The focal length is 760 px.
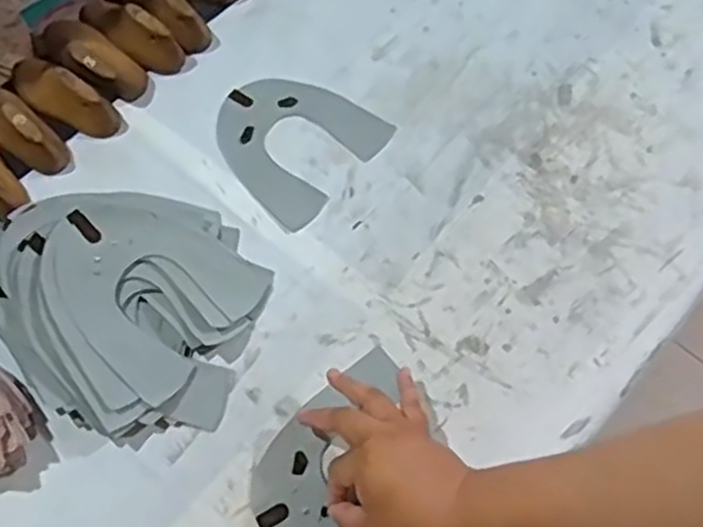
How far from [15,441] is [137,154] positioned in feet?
1.026

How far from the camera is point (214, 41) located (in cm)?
85.0

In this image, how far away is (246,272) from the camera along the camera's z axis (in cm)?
70.7

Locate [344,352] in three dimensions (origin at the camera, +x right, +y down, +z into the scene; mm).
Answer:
(-7, 79, 677)

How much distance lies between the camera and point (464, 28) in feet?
2.750

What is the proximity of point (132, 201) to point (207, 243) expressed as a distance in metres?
0.078

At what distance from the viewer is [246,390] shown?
2.184 ft

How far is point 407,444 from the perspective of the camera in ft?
1.808

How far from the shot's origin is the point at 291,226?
737 millimetres

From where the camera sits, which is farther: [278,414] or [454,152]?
[454,152]

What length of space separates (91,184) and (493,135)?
0.409 m

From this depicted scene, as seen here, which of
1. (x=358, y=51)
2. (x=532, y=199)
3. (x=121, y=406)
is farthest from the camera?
(x=358, y=51)

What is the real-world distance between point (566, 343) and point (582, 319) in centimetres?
2.8

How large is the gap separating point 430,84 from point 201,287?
1.077 feet

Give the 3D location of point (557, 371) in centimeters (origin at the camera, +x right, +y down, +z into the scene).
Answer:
(17.5, 9.2, 65.4)

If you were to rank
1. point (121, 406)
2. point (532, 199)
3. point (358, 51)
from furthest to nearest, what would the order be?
1. point (358, 51)
2. point (532, 199)
3. point (121, 406)

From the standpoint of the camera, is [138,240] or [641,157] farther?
[641,157]

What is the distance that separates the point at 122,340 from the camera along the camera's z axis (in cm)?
65.0

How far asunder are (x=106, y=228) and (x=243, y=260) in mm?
126

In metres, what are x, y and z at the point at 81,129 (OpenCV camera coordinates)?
(-0.282, -0.140, 0.793)

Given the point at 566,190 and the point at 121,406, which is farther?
the point at 566,190

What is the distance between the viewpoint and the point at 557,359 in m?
0.659

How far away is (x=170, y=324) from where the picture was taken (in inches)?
26.15
